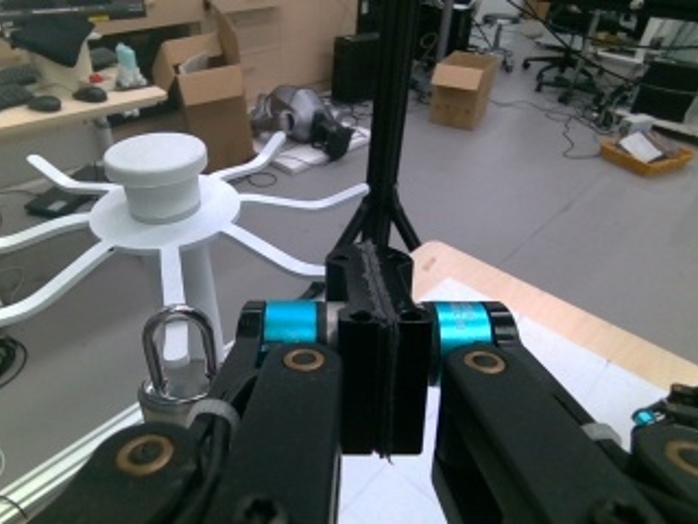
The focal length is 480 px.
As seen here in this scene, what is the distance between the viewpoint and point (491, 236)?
207.1 centimetres

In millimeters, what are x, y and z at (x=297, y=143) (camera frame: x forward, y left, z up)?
(2623, 289, 662)

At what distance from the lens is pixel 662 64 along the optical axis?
10.005ft

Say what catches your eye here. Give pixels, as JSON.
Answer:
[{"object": "round cap", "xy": [153, 182]}, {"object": "silver ring", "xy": [177, 350]}]

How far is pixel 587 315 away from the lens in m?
0.75

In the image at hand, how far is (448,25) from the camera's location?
11.358 ft

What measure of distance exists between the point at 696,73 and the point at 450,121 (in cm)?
148.1

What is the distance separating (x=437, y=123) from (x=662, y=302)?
180.0cm

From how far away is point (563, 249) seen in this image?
2016 mm

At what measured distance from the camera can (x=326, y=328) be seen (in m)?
0.09

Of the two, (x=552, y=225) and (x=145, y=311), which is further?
(x=552, y=225)

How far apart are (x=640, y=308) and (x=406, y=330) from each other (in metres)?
1.96

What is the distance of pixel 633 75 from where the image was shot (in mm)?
3379

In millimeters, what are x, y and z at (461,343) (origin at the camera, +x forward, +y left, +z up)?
(85, -20, -14)

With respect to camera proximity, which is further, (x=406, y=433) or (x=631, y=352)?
(x=631, y=352)

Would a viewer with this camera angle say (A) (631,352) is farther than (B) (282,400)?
Yes

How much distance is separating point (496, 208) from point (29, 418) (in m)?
1.99

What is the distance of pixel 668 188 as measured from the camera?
2523 mm
